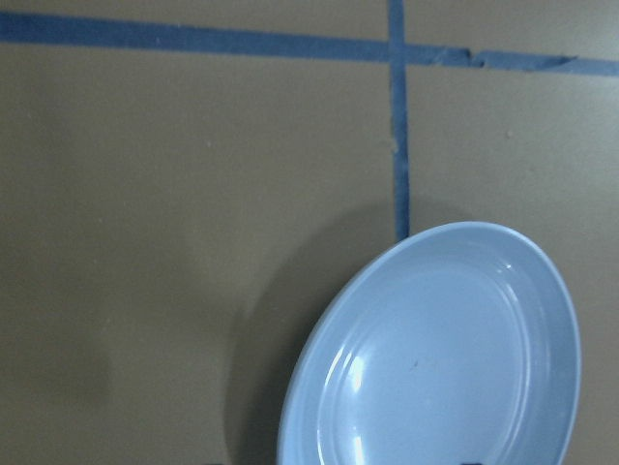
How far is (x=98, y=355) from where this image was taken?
17.1 centimetres

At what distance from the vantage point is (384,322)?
0.225m

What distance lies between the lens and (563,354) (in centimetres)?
27.3

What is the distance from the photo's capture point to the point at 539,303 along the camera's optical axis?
0.266 metres

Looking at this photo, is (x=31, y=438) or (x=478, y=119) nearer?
(x=31, y=438)

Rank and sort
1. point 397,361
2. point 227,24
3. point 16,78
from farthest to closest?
point 397,361 > point 227,24 > point 16,78

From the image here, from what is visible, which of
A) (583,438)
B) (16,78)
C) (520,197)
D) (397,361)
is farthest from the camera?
(583,438)

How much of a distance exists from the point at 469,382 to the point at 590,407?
134 mm

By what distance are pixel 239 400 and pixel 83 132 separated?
127mm

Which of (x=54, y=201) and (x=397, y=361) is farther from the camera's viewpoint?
(x=397, y=361)

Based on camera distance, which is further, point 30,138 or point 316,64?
point 316,64

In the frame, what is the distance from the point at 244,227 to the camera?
0.634ft

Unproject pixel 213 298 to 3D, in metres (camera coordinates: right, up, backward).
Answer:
(-0.041, -0.027, -0.190)

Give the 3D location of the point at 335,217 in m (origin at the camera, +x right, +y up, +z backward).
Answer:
(0.012, 0.008, -0.213)

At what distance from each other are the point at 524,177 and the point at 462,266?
7.4cm

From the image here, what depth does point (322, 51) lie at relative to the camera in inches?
7.98

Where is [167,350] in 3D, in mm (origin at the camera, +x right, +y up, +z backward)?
(-58, -47, -183)

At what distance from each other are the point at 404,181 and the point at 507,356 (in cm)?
12.9

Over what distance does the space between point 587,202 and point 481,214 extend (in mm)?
99

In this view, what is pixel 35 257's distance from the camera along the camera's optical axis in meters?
0.159

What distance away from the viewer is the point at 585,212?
300 millimetres

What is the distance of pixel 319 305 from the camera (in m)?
0.213

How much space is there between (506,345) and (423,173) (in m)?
0.119
